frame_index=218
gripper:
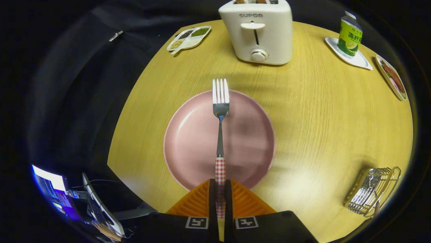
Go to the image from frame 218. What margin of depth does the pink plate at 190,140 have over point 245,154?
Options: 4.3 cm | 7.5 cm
4.3 cm
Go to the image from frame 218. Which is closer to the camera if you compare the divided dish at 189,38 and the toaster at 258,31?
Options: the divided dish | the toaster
the toaster
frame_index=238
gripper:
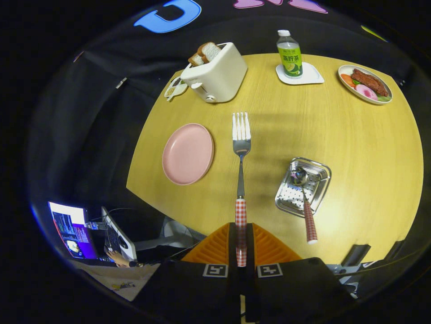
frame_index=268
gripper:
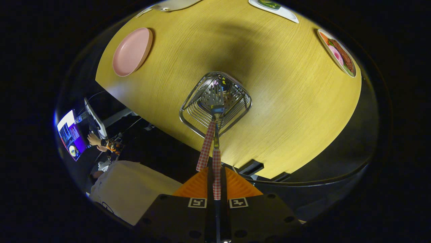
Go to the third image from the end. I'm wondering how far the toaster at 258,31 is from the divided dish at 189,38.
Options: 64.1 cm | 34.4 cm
34.4 cm
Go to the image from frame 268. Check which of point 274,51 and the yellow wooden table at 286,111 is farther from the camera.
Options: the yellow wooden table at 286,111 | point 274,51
the yellow wooden table at 286,111
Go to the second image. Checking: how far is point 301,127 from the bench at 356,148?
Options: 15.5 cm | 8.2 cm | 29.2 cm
15.5 cm
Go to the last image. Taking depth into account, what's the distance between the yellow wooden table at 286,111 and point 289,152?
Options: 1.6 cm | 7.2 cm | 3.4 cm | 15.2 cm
15.2 cm
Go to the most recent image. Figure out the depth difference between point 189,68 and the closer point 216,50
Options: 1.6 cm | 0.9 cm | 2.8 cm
2.8 cm
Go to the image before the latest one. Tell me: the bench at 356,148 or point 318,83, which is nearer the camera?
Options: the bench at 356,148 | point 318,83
the bench at 356,148
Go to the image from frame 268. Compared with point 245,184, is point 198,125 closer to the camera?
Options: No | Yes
No
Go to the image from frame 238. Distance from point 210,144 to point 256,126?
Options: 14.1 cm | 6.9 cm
14.1 cm
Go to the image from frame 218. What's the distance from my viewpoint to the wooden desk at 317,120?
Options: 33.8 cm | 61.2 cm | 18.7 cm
18.7 cm
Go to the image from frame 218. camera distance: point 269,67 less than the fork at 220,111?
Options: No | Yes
No
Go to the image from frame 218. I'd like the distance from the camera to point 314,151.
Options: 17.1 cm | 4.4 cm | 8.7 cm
17.1 cm
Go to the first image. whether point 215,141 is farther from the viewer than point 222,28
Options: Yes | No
No
